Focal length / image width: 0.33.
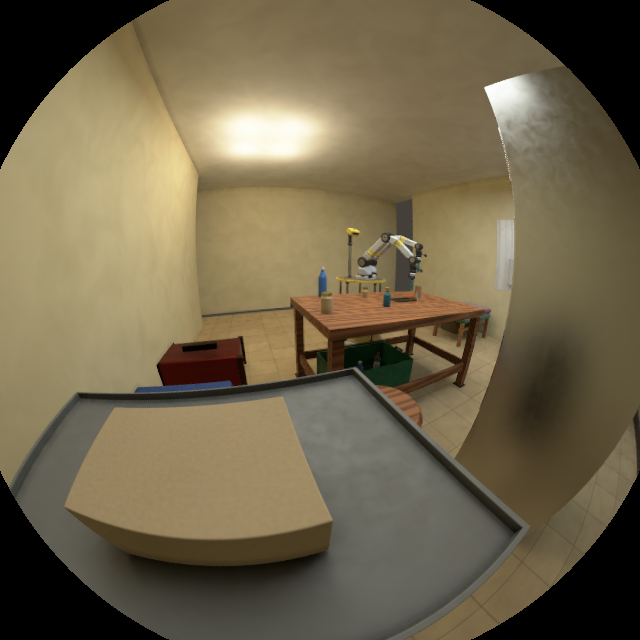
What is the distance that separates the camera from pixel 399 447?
0.251 meters

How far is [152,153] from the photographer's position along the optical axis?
1052mm

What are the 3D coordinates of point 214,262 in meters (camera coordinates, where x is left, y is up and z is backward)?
(2.310, 1.259, -4.165)

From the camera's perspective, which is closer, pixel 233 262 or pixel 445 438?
pixel 445 438

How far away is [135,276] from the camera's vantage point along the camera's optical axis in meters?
1.188

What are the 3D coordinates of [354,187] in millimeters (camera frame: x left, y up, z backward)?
(-791, 3040, -4200)

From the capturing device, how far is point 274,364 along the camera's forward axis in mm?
2285

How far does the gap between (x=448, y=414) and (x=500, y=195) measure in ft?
11.762

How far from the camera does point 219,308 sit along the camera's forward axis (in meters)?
4.468

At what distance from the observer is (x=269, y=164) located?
2.900 metres

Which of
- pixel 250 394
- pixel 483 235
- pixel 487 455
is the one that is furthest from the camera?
pixel 483 235

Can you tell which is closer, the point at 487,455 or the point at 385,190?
the point at 487,455

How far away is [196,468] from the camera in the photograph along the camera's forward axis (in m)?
0.118

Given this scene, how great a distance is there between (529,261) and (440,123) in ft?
7.537

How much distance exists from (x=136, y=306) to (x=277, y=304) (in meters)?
3.732

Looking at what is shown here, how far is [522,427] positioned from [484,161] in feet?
11.509

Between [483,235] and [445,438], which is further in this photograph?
[483,235]

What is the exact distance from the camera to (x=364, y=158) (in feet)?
8.843

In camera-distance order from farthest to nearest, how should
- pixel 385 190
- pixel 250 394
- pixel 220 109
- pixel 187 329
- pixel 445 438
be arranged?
pixel 385 190
pixel 187 329
pixel 220 109
pixel 445 438
pixel 250 394

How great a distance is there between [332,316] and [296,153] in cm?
289.5

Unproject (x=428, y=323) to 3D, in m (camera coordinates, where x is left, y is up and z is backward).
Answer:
(-0.698, -0.023, -1.251)

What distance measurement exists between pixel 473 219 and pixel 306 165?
3182mm

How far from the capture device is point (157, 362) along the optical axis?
1.500m
